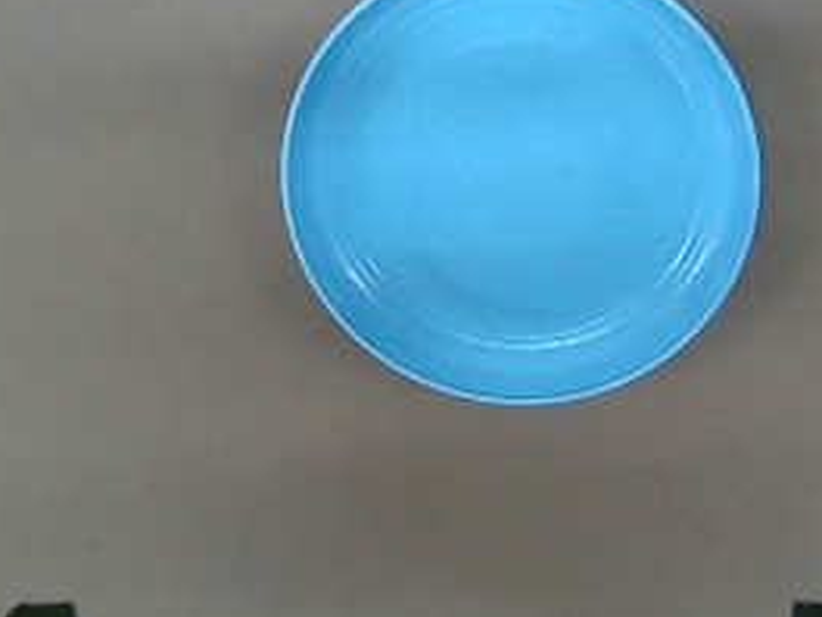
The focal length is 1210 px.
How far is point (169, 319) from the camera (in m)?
0.55
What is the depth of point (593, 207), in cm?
52.1
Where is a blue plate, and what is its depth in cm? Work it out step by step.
Location: (521, 151)
Edge pixels: (281, 176), (758, 176)
Size in pixels = 758 - 281 = 477 px
Physical size ≈ 19.7 cm
Depth = focal length × physical size / size in pixels = 1210 × 19.7 / 477 = 50.0 cm
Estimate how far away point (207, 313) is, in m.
0.55
